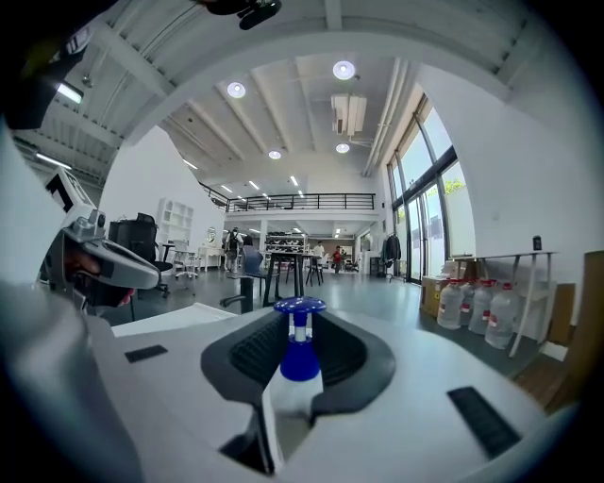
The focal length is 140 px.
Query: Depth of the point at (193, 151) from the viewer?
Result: 5.93 metres.
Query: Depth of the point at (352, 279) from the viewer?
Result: 4.31 metres.
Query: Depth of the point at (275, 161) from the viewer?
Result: 6.96 metres.
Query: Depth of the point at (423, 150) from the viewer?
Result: 2.54 metres.
